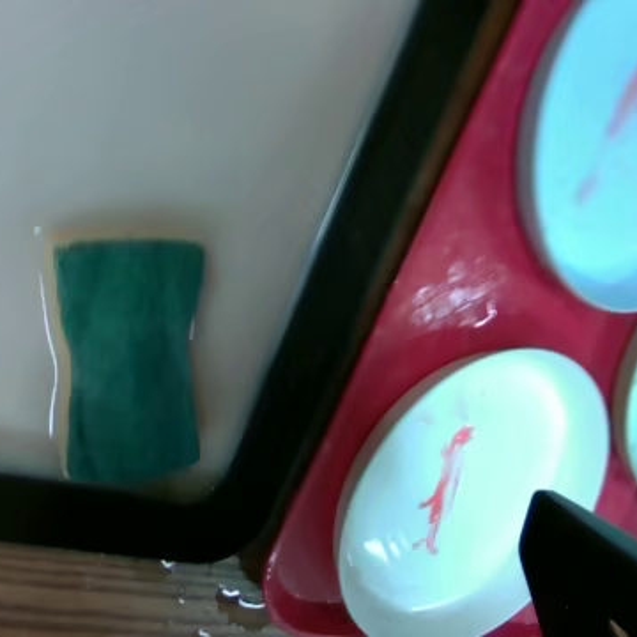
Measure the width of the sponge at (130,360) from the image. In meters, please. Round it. That'd be about 0.05 m.
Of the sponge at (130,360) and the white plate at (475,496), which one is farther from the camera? That's the white plate.
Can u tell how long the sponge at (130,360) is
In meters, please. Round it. It's about 0.10 m long.
